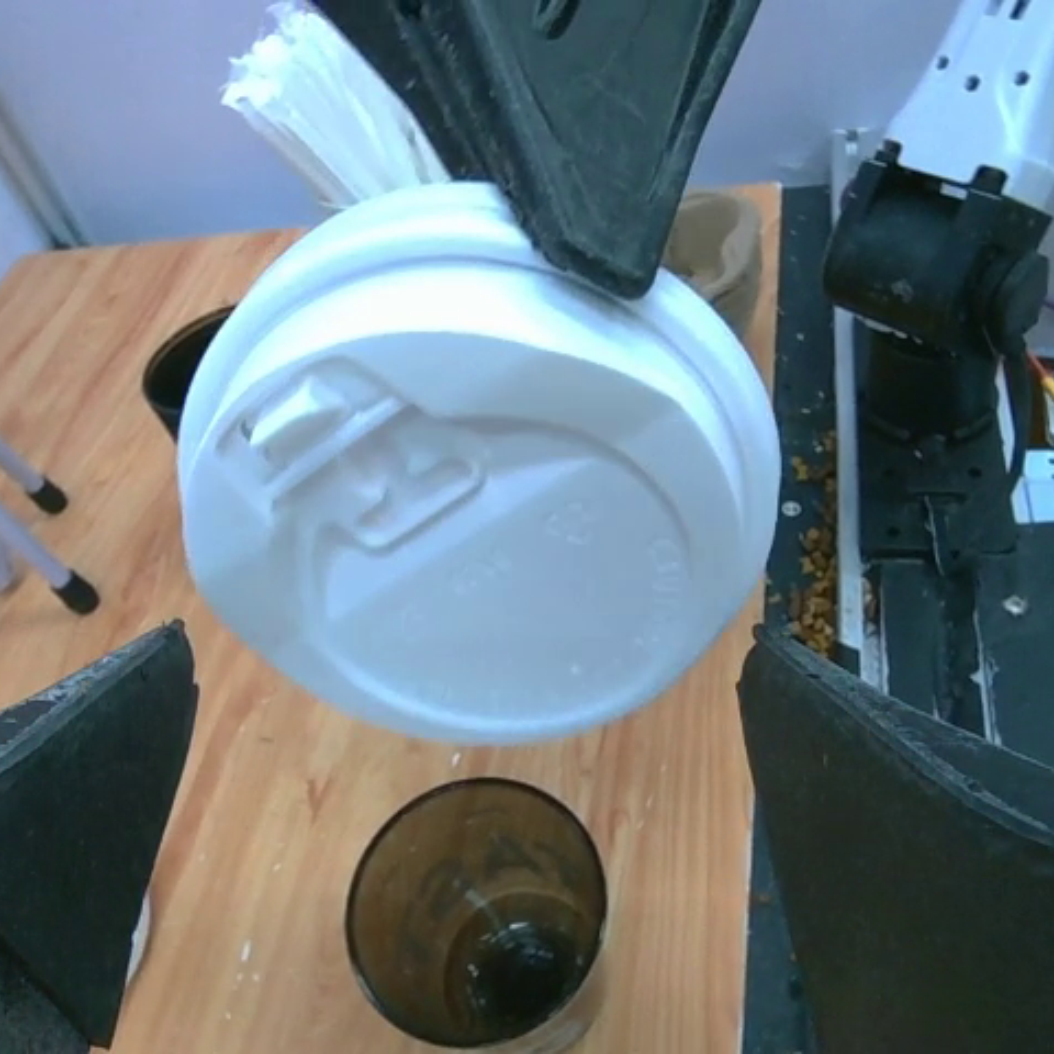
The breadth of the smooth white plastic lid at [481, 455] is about 0.079 metres.
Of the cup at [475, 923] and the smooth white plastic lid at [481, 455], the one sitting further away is the cup.
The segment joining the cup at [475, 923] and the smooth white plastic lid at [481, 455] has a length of 0.320 metres.
